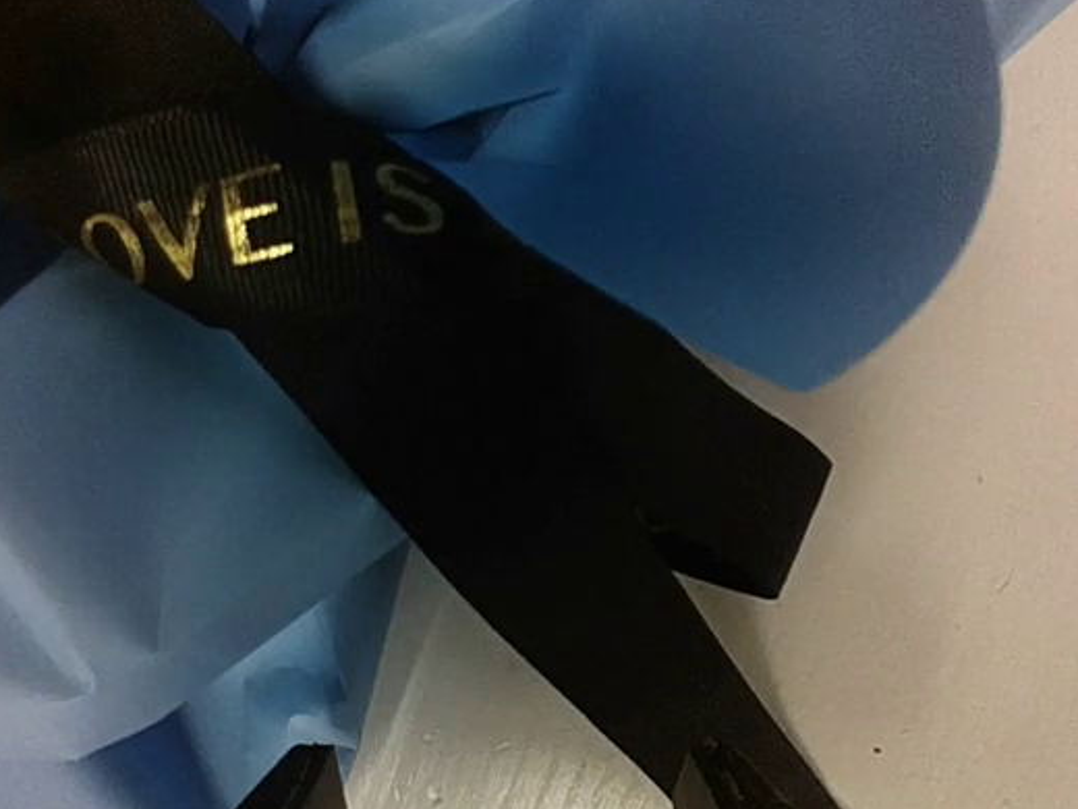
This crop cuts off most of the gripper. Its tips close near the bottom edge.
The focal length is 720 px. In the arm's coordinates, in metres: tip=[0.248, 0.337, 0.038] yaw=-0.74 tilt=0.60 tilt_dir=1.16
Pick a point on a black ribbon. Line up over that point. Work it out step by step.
Black ribbon: at (307, 241)
Where the gripper would land: (564, 701)
Gap right in the picture ≈ -0.015 m
Gap up in the picture ≈ 0.066 m
Picture right, in the arm's axes = (cos(yaw), sin(yaw)) = (cos(-0.74), sin(-0.74)) = (0.738, -0.674)
Picture up, in the arm's axes = (-sin(yaw), cos(yaw)) = (0.674, 0.738)
Move = gap right × picture right + gap up × picture up = -0.015 × (0.738, -0.674) + 0.066 × (0.674, 0.738) = (0.033, 0.059) m
New position = tip + move = (0.248, 0.337) + (0.033, 0.059) = (0.281, 0.396) m
Length of the move = √(0.033² + 0.059²) = 0.068 m
Lined up before moving (within 0.02 m)? 0.068 ≥ 0.02, so no
